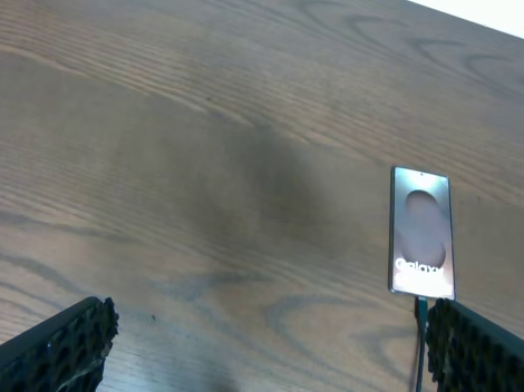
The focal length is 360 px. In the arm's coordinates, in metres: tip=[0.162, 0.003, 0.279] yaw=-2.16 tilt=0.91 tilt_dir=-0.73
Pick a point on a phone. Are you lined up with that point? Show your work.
Phone: pixel (421, 276)
Spot straight below the gripper: (218, 349)
Gap right in the image ≈ 0.227 m
Gap up in the image ≈ 0.078 m
Image right, in the arm's axes = (cos(yaw), sin(yaw)) = (cos(-2.16), sin(-2.16)) = (-0.556, -0.831)
Image up, in the arm's axes = (-sin(yaw), cos(yaw)) = (0.831, -0.556)
Move = gap right × image right + gap up × image up = 0.227 × (-0.556, -0.831) + 0.078 × (0.831, -0.556) = (-0.061, -0.232) m
New position = tip + move = (0.162, 0.003) + (-0.061, -0.232) = (0.101, -0.229) m
Length of the move = √((-0.061)² + (-0.232)²) = 0.240 m
Lined up (within 0.02 m)? 0.240 ≥ 0.02, so no
